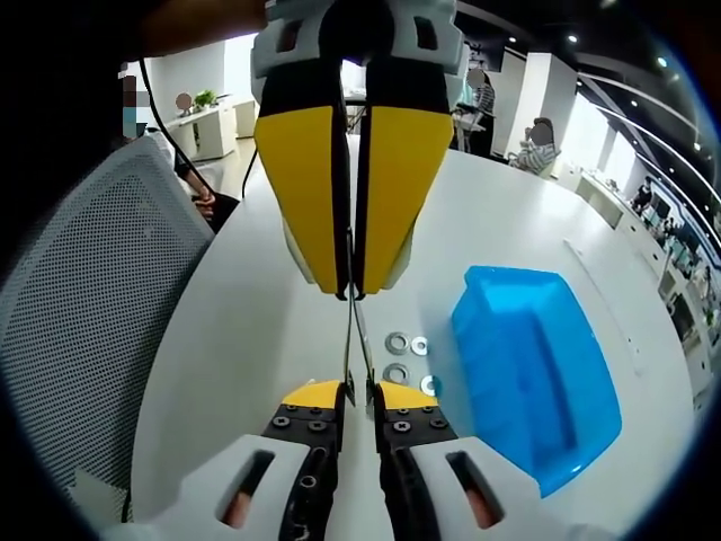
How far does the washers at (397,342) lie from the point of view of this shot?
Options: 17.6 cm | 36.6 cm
17.6 cm
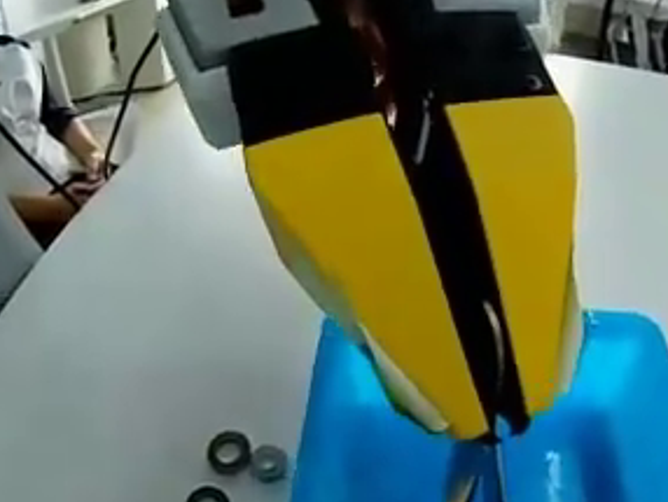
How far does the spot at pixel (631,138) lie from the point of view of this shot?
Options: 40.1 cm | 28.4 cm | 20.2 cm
40.1 cm
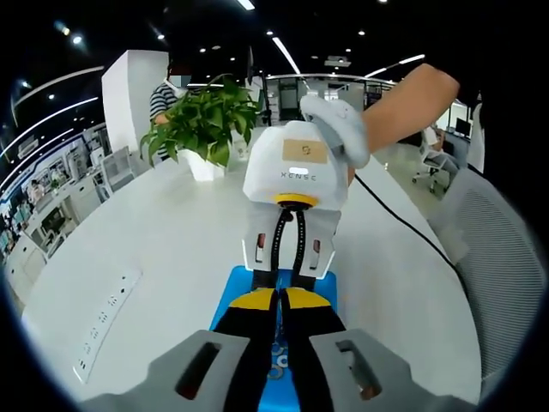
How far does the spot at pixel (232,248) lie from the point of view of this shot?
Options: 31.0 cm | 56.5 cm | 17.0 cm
31.0 cm
